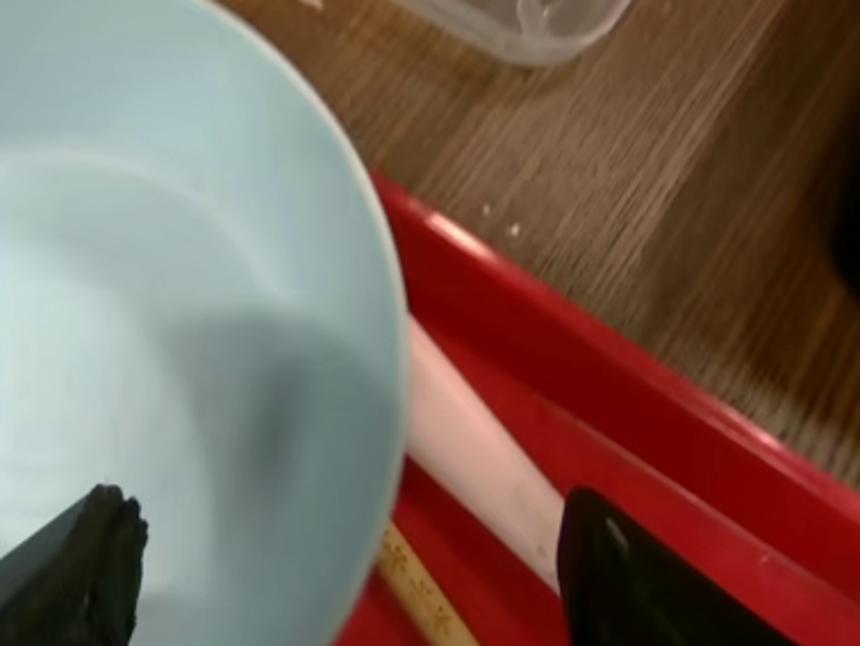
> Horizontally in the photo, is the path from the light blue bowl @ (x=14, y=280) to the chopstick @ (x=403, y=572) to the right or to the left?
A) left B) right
B)
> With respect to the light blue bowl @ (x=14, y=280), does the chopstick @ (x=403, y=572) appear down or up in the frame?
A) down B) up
A)
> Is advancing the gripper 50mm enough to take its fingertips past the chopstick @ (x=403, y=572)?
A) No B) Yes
B)
